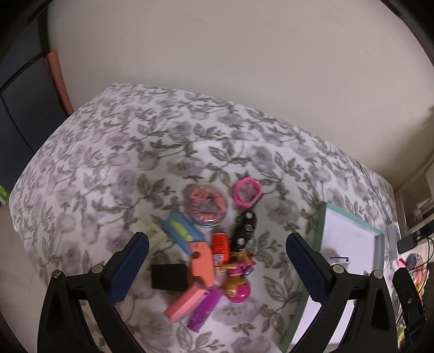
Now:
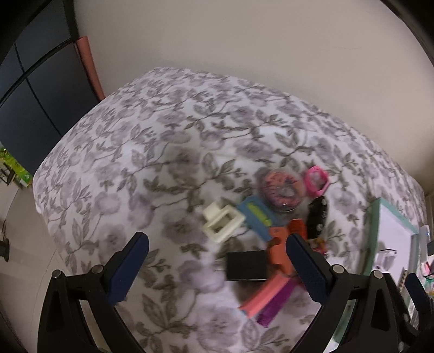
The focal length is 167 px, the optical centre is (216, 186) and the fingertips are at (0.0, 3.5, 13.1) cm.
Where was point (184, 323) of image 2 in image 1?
[129, 324]
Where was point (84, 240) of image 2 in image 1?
[51, 255]
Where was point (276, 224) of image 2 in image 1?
[196, 239]
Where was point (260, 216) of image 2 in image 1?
[182, 232]
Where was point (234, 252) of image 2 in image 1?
[161, 264]
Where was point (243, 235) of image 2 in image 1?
[169, 249]
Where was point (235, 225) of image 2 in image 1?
[156, 241]
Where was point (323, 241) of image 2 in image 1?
[250, 254]
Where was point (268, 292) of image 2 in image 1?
[187, 301]
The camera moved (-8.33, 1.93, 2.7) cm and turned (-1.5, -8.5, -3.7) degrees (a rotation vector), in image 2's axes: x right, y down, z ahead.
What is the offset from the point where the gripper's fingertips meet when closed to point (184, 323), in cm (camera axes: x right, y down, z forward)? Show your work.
Match in image 1: (129, 324)
Lens distortion: too large to triangulate
Depth by eye ≈ 17.0 cm
Right of the camera ≈ -4.4 cm
Down from the camera ≈ 18.8 cm
From the fingertips = (right, down, depth) − fingertips = (-4.4, 18.8, 17.0) − (0.0, 3.5, 13.1) = (-4.4, 15.3, 3.9) cm
Is that point where the fingertips would close? no
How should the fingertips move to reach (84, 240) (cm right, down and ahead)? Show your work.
Match in image 1: (51, 255)
Lens distortion: too large to triangulate
Depth by eye ≈ 22.4 cm
Right of the camera ≈ -24.2 cm
Down from the camera ≈ 9.8 cm
From the fingertips = (right, down, depth) − fingertips = (-24.2, 9.8, 22.4) − (0.0, 3.5, 13.1) = (-24.2, 6.3, 9.3) cm
Is that point where the fingertips would close? no
